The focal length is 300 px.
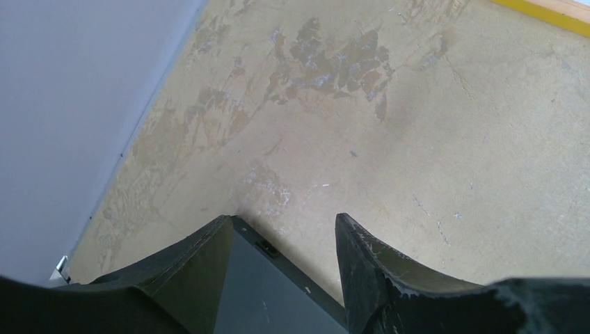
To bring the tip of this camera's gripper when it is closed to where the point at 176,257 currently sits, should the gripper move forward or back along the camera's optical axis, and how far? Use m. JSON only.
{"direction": "back", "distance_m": 0.060}

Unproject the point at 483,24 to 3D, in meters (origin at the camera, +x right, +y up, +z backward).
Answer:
(0.207, 0.163, -0.333)

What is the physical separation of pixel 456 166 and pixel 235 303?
1.022ft

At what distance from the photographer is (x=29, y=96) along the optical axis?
0.385 metres

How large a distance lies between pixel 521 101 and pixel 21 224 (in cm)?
71.6

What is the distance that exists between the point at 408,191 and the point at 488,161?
0.090 meters

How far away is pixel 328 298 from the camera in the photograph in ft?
1.200

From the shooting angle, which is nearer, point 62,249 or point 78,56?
point 78,56

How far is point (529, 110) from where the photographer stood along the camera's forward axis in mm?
313

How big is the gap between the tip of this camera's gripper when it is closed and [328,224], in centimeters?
24.4

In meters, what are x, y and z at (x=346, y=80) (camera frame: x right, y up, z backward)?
(0.060, 0.115, -0.385)

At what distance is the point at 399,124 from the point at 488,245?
0.165m

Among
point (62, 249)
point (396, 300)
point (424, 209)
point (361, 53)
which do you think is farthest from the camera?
point (62, 249)

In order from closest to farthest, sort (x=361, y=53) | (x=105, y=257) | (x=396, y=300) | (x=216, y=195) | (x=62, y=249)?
(x=396, y=300) < (x=361, y=53) < (x=216, y=195) < (x=105, y=257) < (x=62, y=249)

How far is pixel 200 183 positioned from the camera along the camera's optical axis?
456 millimetres

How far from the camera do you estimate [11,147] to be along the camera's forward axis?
0.402m

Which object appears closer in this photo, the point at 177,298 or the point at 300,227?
the point at 177,298

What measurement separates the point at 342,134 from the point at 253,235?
17.7 cm

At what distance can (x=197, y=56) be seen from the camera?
1.547 ft

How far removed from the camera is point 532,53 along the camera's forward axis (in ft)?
1.034

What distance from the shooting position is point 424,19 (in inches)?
13.98

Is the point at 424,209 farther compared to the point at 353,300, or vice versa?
the point at 424,209

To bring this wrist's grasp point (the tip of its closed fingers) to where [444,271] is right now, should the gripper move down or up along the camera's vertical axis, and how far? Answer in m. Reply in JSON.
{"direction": "down", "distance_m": 0.089}

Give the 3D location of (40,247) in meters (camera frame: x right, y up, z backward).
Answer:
(-0.457, -0.136, -0.520)

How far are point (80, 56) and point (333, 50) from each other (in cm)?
34.4

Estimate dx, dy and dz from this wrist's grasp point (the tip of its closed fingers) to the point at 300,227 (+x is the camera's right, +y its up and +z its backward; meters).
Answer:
(0.009, -0.051, -0.249)

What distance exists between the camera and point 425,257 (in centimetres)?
34.2
